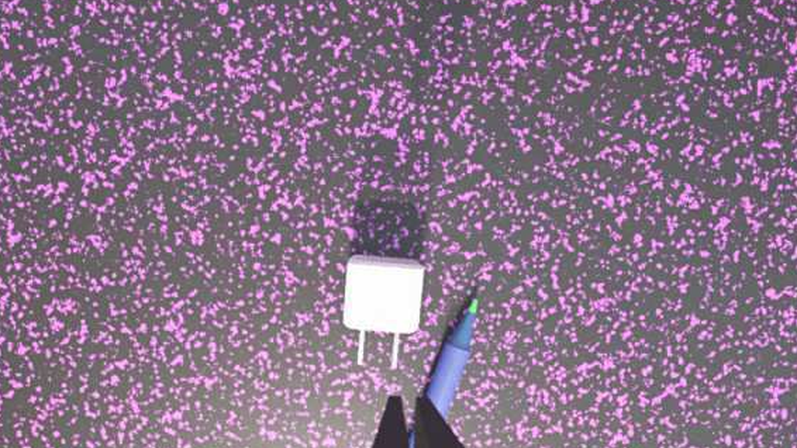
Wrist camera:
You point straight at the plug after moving 4 millimetres left and 17 millimetres up.
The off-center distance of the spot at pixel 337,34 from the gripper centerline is 21 millimetres left.
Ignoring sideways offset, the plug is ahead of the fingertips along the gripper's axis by 69 millimetres.
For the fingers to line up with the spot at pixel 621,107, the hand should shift 84 millimetres right.
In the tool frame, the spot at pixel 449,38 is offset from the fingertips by 20 millimetres right, 107 millimetres up and 96 millimetres forward.
